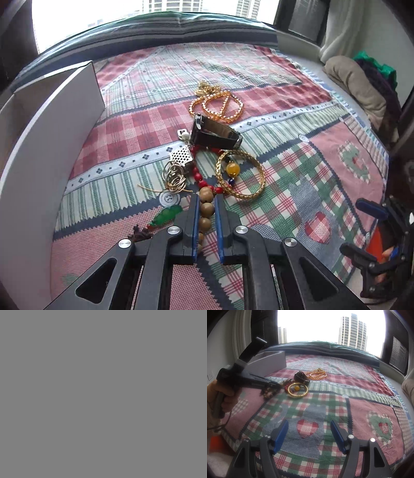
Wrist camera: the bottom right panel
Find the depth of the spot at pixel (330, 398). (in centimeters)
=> 25.4
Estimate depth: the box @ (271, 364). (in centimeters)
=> 39.2
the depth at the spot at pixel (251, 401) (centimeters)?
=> 24.7
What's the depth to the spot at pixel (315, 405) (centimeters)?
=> 23.4
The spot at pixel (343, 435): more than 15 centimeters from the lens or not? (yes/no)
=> no
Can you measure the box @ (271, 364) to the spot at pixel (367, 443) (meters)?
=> 0.501
